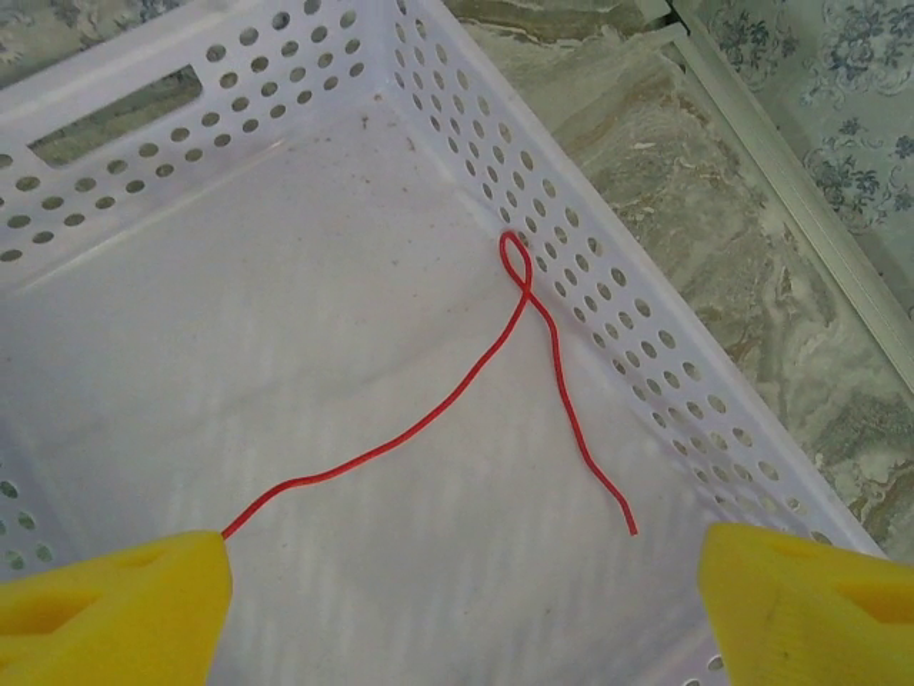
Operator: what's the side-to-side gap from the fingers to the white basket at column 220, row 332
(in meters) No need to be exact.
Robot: 0.11 to the left
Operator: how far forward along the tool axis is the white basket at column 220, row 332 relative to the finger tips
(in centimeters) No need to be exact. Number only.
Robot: 17
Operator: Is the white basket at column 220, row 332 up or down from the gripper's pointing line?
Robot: down
